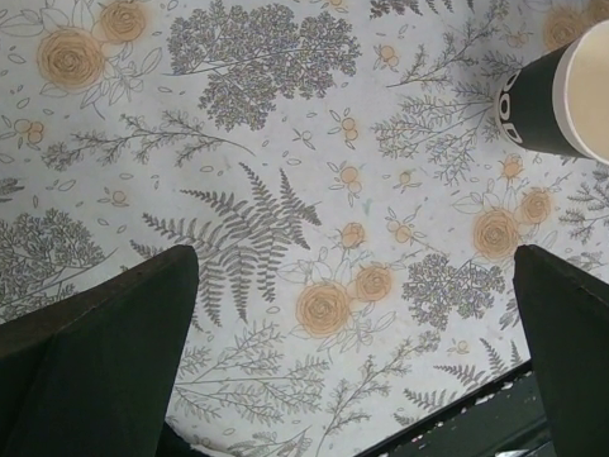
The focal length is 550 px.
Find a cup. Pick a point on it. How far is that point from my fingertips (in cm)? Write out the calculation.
Where the fingertips would meet: pixel (357, 250), depth: about 14.9 cm
Cup: pixel (589, 103), depth: about 36.2 cm
Forward = object depth - fingertip depth = 36.2 - 14.9 = 21.3 cm
Right of the fingertips: about 15.1 cm
Down from the fingertips: about -7.1 cm
Total distance = sqrt(forward^2 + right^2 + down^2) = sqrt(21.3^2 + 15.1^2 + (-7.1)^2) = 27.1 cm
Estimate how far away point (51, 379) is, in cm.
7.9
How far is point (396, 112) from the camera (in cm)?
40.7
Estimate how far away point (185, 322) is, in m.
0.14
